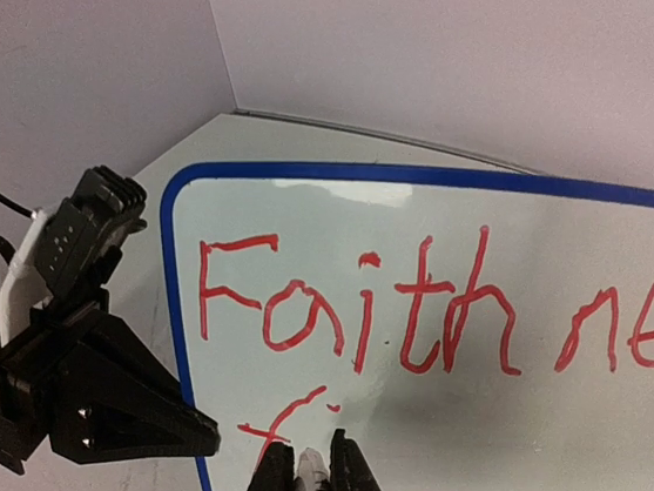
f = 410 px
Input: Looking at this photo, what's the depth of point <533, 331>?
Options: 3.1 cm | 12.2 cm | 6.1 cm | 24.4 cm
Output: 12.2 cm
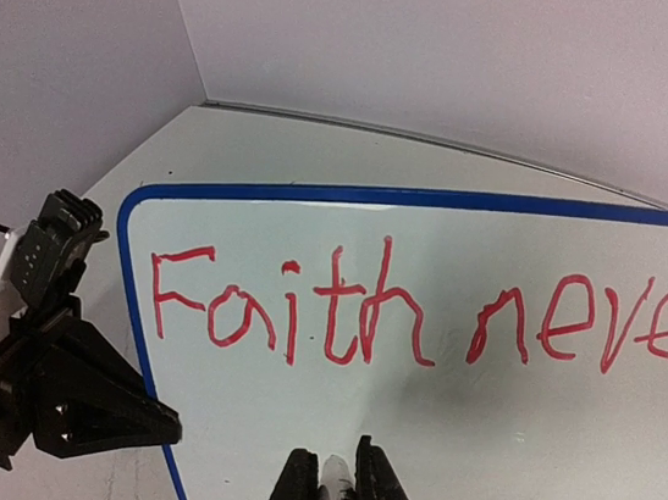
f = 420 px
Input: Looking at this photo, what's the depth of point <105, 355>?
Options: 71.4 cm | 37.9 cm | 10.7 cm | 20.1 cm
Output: 20.1 cm
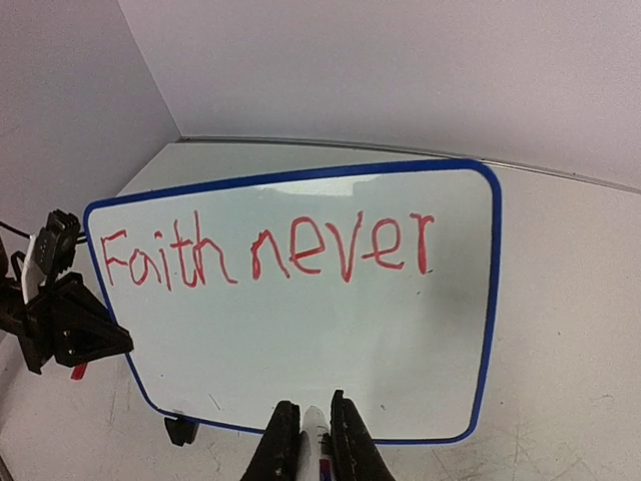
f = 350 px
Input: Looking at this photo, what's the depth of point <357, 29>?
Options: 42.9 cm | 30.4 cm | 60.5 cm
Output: 42.9 cm
